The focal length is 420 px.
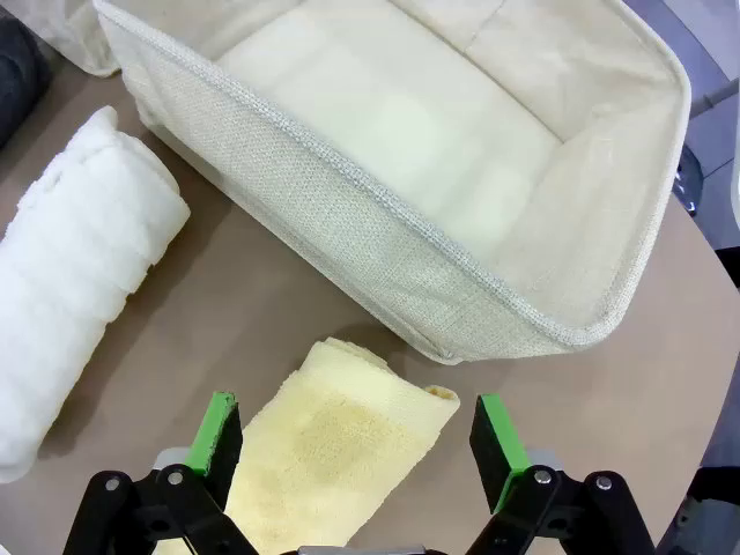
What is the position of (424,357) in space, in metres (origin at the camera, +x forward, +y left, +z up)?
(0.257, -0.032, -0.043)

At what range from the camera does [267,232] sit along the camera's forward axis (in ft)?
0.805

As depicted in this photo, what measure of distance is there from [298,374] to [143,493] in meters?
0.121

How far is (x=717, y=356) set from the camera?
1.061 feet

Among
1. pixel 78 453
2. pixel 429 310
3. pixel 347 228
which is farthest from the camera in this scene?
pixel 78 453

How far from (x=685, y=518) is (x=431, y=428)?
1441 millimetres

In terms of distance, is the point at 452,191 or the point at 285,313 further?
the point at 452,191

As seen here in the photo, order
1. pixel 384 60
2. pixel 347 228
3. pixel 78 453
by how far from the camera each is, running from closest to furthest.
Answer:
pixel 347 228
pixel 78 453
pixel 384 60

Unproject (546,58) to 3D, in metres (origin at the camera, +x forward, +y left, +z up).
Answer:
(0.261, -0.128, 0.170)

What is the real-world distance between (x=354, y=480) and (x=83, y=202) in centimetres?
17.9

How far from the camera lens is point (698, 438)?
309mm

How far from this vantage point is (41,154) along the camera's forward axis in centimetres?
21.8

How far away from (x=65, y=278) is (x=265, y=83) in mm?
178

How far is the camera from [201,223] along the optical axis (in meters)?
0.238

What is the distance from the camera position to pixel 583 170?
0.243m

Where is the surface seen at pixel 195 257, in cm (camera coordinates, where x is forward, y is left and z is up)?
(23.6, 10.5, 1.8)

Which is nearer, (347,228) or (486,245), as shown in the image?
(347,228)

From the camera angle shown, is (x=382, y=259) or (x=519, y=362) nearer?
(x=382, y=259)

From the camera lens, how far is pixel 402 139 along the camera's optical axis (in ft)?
0.887

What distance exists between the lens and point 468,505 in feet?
0.834

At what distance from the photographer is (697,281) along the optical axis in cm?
32.3

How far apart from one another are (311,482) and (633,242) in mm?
181

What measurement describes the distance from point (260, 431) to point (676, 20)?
102.43 inches
